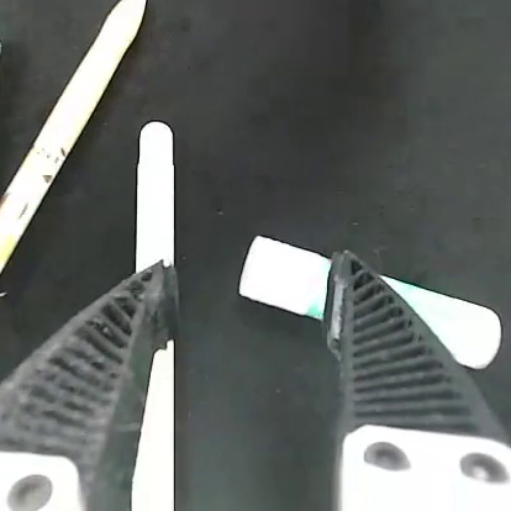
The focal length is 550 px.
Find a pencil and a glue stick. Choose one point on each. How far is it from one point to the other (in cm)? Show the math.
Pencil: at (45, 178), depth ≈ 18.6 cm
Glue stick: at (285, 275), depth ≈ 18.1 cm
Difference in the image plane ≈ 8.6 cm
Depth difference = 18.6 − 18.1 = 0.5 cm
Straight-line distance = √(difference in the image plane² + depth difference²) = √(8.6² + 0.5²) = 8.6 cm
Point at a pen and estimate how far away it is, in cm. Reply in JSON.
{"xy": [156, 195], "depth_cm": 19.2}
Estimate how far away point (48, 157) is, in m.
0.186
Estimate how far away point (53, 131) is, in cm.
18.7
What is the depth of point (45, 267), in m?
0.187
